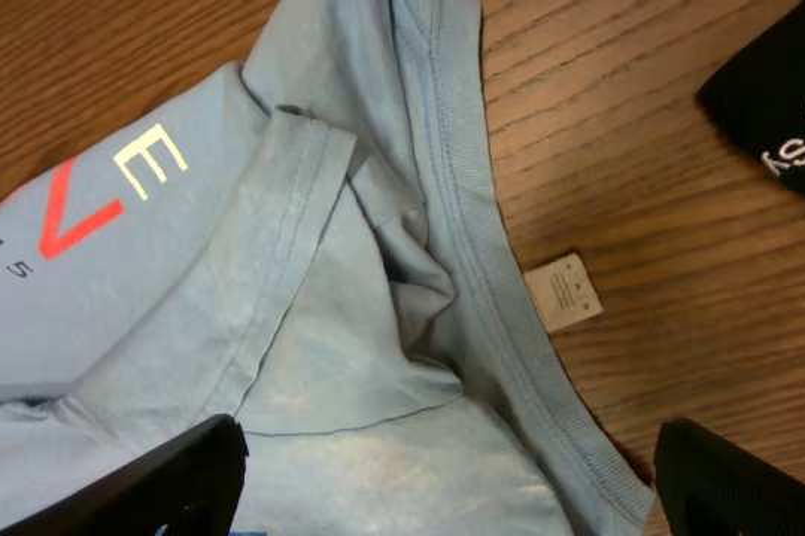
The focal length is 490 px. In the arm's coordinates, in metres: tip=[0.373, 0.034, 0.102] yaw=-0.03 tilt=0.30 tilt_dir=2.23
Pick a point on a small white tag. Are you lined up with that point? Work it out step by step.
Small white tag: at (567, 302)
Where the gripper would land: (502, 299)
Gap right in the picture ≈ 0.027 m
Gap up in the picture ≈ 0.000 m
Picture right, in the arm's axes = (cos(yaw), sin(yaw)) = (cos(-0.03), sin(-0.03)) = (1.000, -0.030)
Picture up, in the arm's axes = (-sin(yaw), cos(yaw)) = (0.030, 1.000)
Move = gap right × picture right + gap up × picture up = 0.027 × (1.000, -0.030) + 0.000 × (0.030, 1.000) = (0.027, -0.001) m
Goal = tip + move = (0.373, 0.034) + (0.027, -0.001) = (0.400, 0.033) m
Length of the move = √(0.027² + (-0.001)²) = 0.027 m
Lined up (within 0.02 m)? 0.027 ≥ 0.02, so no
